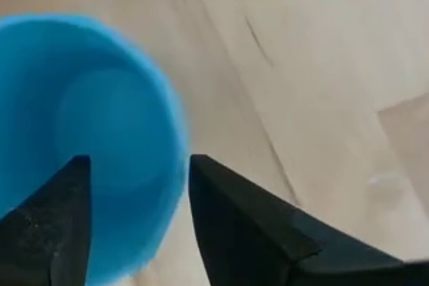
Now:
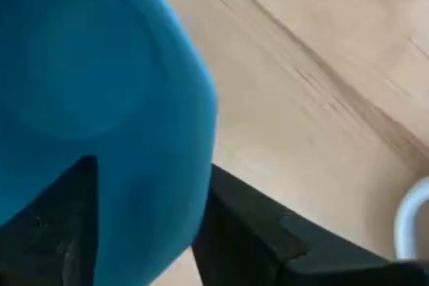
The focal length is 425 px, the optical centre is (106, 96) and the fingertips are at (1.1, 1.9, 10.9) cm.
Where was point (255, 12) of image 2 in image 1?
[271, 164]
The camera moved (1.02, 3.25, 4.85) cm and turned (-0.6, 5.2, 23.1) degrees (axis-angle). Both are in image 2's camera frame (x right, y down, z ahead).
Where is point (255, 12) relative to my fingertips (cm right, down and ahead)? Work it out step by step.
In image 1: (271, 164)
Lens distortion: small
With the camera's turn undone = (271, 164) rotated by (0.6, -5.2, -23.1) degrees = (241, 97)
Shift in y = 97 − 12 = 85 px
Pixels from centre = 97 − 96 = 1 px
Depth = (focal length × move down − pixels from centre × move ahead) ÷ shift = (425 × 3.25 − 1 × 4.85) ÷ 85 = (1381.25 − 4.85) ÷ 85 = 1376.4 ÷ 85 = 16.2 cm
Right of the camera = (x − centre x) × depth ÷ focal length = (255 − 106) × 16.2 ÷ 425 = 5.7 cm
Down from the camera = (y − centre y) × depth ÷ focal length = (12 − 96) × 16.2 ÷ 425 = -3.2 cm
From the fingertips = (right, down, depth) − fingertips = (5.7, -3.2, 16.2) − (1.1, 1.9, 10.9) = (4.6, -5.1, 5.3) cm
Between the fingers? no
